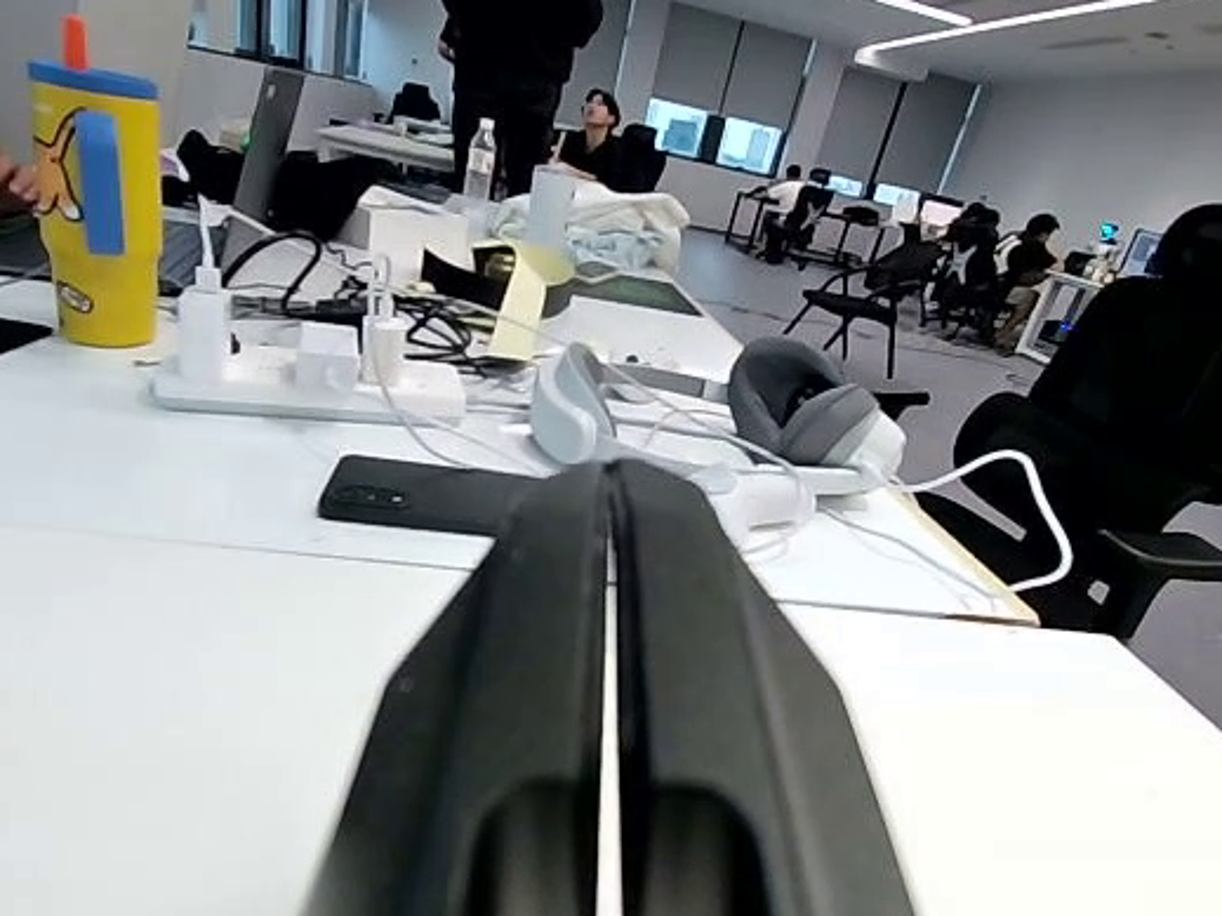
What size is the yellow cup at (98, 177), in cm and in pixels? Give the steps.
True span ≈ 20.9 cm
Endpoints: (93, 71), (107, 346)
Apparent span = √((107 − 93)² + (346 − 71)²) = 275 px
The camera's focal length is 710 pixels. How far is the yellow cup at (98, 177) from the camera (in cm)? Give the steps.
Distance from the camera = focal length × true span / apparent span = 710 × 20.9 / 275 = 54.0 cm
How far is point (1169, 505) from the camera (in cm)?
112.8
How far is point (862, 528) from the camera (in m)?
0.571
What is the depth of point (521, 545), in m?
0.074
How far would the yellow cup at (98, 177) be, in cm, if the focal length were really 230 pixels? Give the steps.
Distance from the camera = focal length × true span / apparent span = 230 × 20.9 / 275 = 17.5 cm
